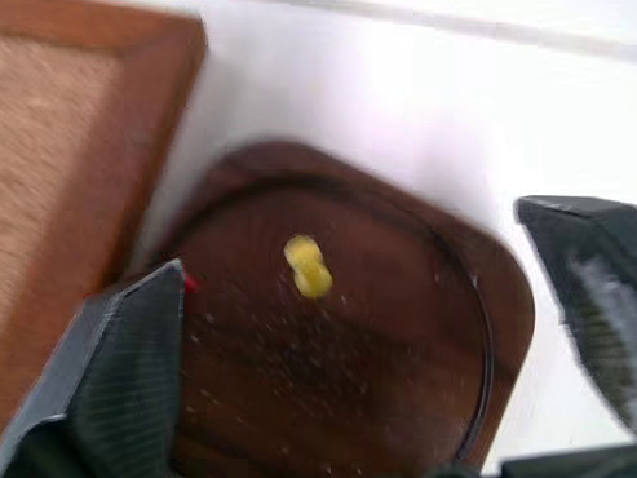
Input: From where this photo was taken, how far away is the point at (x=23, y=102) (inches)? A rough figure will do.
Output: 5 inches
Input: From where this photo was taken, how far away is the point at (x=109, y=67) (inches)? A rough figure will do.
Output: 5 inches
Input: From where this photo was taken, how far away is the point at (x=9, y=125) (inches)? A rough figure will do.
Output: 5 inches
